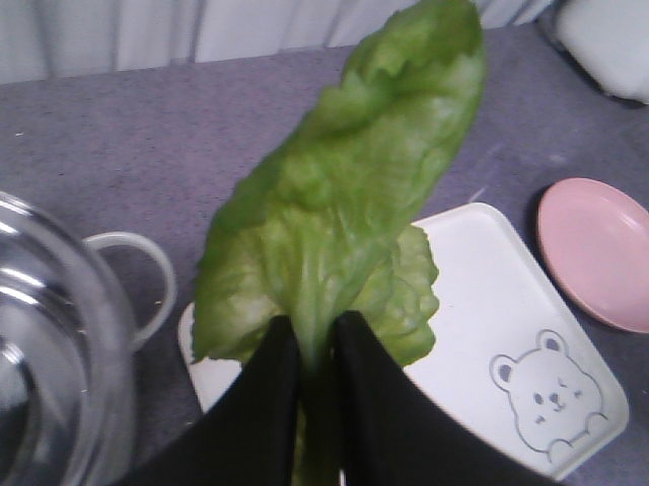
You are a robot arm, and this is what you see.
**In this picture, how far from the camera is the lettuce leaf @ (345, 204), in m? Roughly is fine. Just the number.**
0.11

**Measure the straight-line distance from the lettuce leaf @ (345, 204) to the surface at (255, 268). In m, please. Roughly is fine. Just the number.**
0.03

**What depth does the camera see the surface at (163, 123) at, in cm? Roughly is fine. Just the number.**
52

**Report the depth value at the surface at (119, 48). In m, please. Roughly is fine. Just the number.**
0.51

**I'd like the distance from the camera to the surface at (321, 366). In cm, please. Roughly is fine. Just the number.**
11

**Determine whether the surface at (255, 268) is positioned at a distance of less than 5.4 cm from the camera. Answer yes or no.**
no

